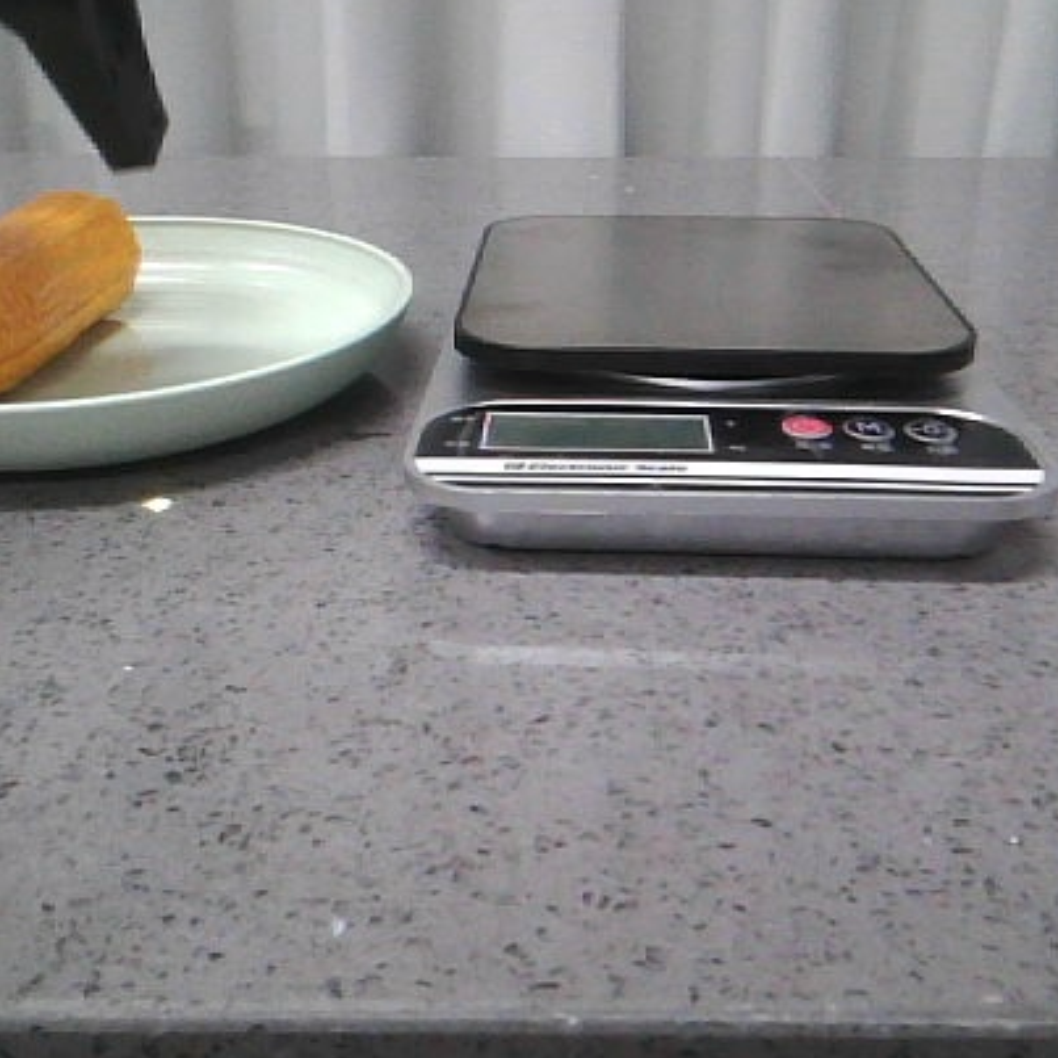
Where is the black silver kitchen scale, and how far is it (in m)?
(681, 368), 0.323 m
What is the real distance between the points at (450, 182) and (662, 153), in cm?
13.9
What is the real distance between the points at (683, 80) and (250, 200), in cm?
29.3
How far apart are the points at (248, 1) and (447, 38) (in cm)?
12.7
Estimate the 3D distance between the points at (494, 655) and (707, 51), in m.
0.616
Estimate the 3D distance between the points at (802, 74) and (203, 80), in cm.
35.6
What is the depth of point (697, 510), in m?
0.276
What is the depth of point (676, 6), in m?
0.808
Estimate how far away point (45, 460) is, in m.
0.313
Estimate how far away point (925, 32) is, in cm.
80.6
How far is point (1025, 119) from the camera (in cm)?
75.2
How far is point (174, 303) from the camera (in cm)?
47.0
